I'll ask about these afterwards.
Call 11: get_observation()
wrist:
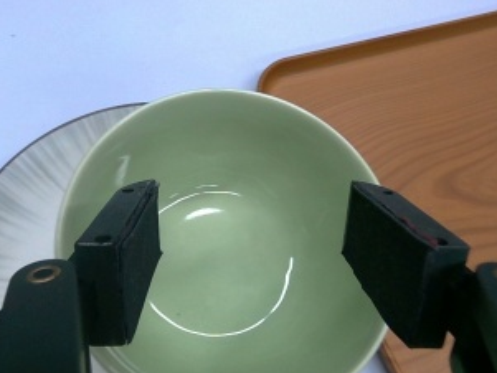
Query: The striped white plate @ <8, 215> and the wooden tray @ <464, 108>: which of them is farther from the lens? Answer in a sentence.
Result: That would be the wooden tray.
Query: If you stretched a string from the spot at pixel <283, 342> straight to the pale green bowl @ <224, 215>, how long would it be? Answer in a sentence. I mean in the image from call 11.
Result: It's about 70 mm.
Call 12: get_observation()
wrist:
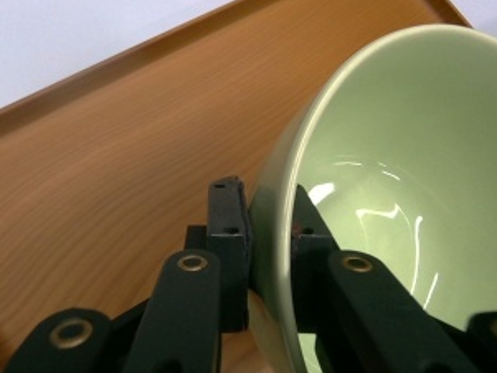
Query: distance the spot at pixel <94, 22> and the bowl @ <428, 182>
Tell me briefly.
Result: 199 mm
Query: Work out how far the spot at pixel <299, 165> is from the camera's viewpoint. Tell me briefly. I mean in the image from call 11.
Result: Depth: 169 mm.
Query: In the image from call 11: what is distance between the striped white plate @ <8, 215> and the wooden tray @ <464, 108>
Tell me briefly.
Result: roughly 302 mm
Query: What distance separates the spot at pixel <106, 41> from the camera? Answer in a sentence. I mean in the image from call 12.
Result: It's about 203 mm away.
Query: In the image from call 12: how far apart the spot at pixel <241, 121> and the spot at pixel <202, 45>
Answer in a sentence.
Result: My estimate is 55 mm.
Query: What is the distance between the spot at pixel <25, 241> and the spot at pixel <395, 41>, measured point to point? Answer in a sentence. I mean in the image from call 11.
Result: The distance is about 283 mm.
